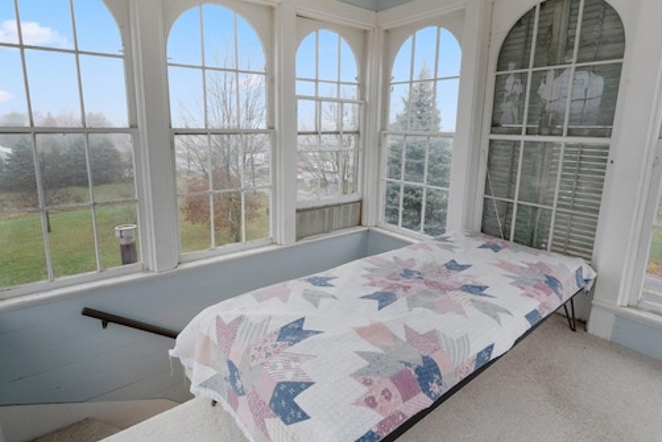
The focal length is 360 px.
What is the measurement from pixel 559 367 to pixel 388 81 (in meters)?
2.36

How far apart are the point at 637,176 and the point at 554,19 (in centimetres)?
103

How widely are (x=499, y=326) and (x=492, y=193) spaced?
1.35 m

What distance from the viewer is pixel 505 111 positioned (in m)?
2.46

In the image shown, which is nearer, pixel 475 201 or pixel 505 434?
pixel 505 434

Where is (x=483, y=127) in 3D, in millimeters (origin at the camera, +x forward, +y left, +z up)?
(2558, -1058, 660)

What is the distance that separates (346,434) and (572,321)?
6.15 ft

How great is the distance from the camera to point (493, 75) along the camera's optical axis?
2.45m

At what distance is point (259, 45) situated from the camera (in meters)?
2.48

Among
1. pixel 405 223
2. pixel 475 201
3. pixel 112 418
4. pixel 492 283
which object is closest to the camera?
pixel 492 283

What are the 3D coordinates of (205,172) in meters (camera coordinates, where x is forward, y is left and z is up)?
(2.41, 0.85, 0.33)

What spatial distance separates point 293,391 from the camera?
111 cm

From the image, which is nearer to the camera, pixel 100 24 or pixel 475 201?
pixel 100 24

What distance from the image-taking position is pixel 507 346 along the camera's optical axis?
1532 mm

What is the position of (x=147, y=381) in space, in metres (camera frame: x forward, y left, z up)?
(2.34, 1.18, -1.02)

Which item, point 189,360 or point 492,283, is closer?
point 189,360

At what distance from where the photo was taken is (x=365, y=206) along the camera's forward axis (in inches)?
134

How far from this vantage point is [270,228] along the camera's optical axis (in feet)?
9.37

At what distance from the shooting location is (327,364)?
1205mm

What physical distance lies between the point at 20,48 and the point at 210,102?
99cm

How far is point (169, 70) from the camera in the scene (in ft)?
7.02

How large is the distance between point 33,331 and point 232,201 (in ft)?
4.36

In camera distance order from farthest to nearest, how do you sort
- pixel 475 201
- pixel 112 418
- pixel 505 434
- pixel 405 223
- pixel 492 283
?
pixel 405 223, pixel 475 201, pixel 112 418, pixel 492 283, pixel 505 434
